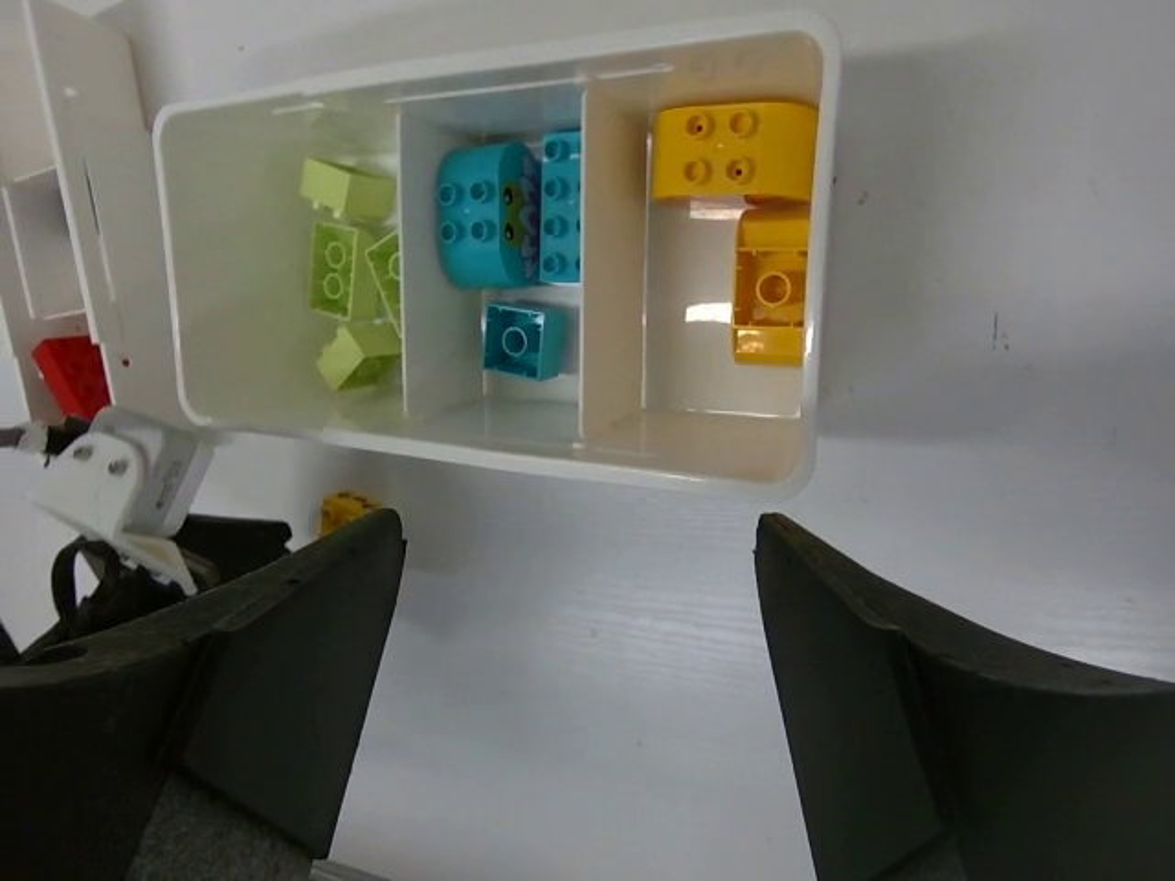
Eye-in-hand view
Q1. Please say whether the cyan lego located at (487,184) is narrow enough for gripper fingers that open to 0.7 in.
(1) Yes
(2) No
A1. 2

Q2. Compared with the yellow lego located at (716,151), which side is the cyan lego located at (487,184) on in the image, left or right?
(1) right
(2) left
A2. 2

